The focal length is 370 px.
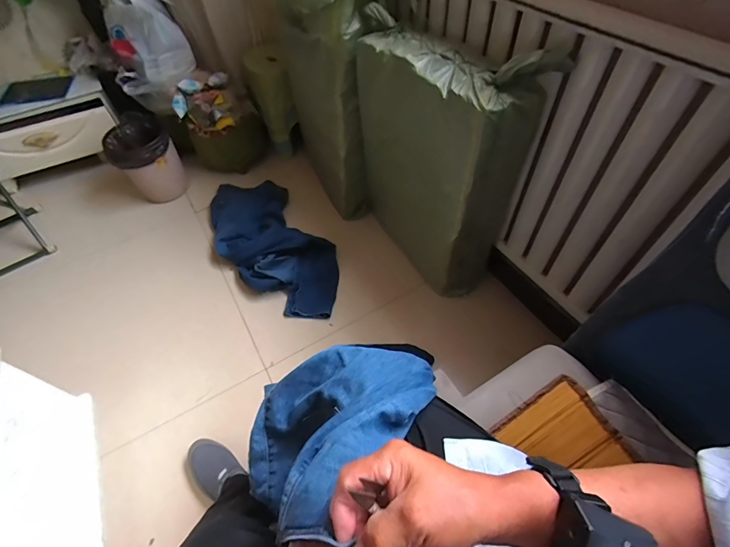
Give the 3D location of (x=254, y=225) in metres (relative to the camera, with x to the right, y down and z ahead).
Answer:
(-0.422, -0.184, 1.408)

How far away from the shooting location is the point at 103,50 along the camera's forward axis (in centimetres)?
173.3

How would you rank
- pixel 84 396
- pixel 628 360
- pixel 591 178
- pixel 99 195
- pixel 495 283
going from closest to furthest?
1. pixel 628 360
2. pixel 591 178
3. pixel 84 396
4. pixel 495 283
5. pixel 99 195

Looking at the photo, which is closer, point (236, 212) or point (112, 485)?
point (112, 485)

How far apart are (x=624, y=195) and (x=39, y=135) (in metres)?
2.131

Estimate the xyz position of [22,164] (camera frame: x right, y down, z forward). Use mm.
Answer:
(-1453, -462, 1567)

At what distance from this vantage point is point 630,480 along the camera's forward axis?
320 millimetres

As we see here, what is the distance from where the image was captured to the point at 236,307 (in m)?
1.280

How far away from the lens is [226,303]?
1290 millimetres

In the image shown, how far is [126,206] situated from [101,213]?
0.111 metres

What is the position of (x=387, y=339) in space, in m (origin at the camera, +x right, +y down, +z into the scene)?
(0.082, 0.238, 1.331)

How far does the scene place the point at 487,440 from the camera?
0.489 m

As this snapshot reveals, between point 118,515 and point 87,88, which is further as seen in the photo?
point 87,88

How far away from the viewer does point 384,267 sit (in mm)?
1352

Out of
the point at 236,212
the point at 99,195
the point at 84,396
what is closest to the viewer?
the point at 84,396

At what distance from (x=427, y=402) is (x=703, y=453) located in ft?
0.860

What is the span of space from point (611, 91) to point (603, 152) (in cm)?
16.0

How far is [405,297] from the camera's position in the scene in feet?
4.336

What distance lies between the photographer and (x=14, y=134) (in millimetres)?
1517

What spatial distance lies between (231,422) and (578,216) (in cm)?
109.5

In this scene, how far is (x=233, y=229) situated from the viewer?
1.389 meters

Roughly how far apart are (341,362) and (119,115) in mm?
1935
